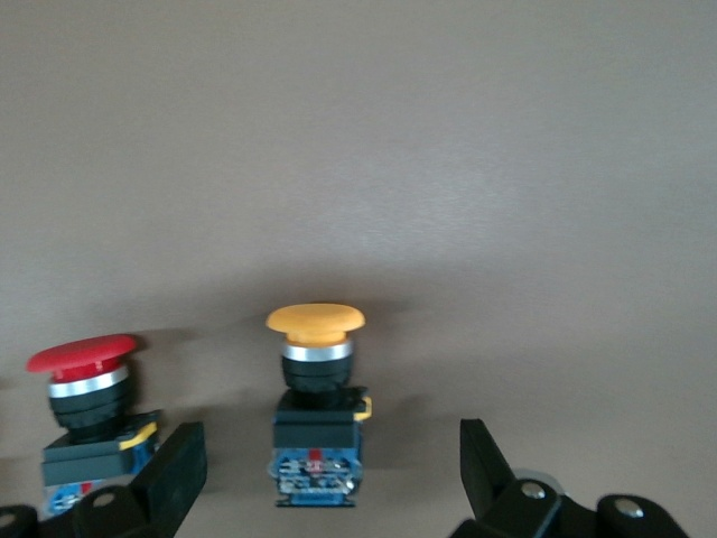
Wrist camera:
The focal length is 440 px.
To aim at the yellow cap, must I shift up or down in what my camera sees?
up
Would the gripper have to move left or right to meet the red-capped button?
left
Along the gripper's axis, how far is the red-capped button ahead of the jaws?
0.013 m
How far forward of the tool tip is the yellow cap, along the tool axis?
0.013 m
